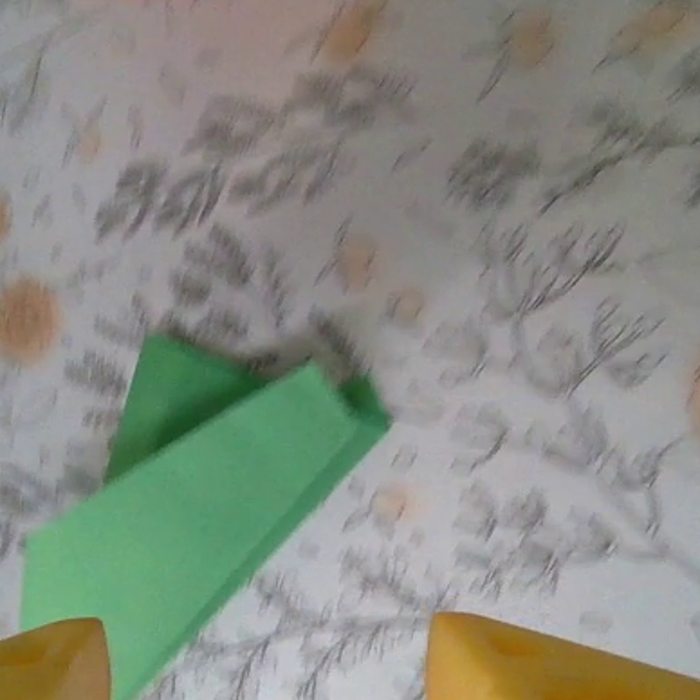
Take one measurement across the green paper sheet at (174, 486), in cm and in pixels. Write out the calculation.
Physical size ≈ 6.0 cm
Endpoints: (119, 434), (258, 565)
Size in pixels = √((258 - 119)² + (565 - 434)²) = 191 px
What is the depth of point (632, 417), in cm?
17.0
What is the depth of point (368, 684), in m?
0.200
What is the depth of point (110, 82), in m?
0.225
